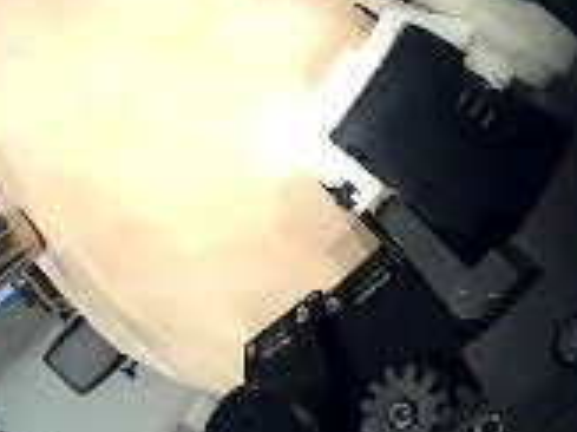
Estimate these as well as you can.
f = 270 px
Q1. Estimate the distance that separates the spot at pixel <284, 100> and the spot at pixel <299, 168>. Answer in mm.
A1. About 26 mm apart.

Q2. Which lies at the greater depth: the spot at pixel <249, 1> or the spot at pixel <299, 168>?
A2. I think the spot at pixel <299, 168>.

Q3. Is the spot at pixel <284, 100> at less than 40 mm from the camera? Reply YES or NO.
A3. NO.

Q4. Find the difference in distance from the camera, the spot at pixel <129, 207> versus the spot at pixel <263, 221>. Answer in mm.
A4. Around 36 mm, I think.

Q5. Could you estimate how far the spot at pixel <104, 83> is from the camera (mm)?
A5. Its depth is about 100 mm.

Q6. the depth at the spot at pixel <224, 8> (mm)?
A6. Maybe 67 mm.

Q7. Judging from the image, how far is the spot at pixel <129, 207> from the spot at pixel <263, 221> (mm)?
A7. 99 mm

